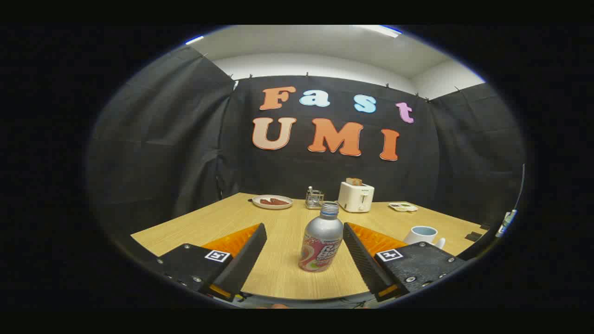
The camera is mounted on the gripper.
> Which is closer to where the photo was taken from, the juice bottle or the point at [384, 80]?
The juice bottle
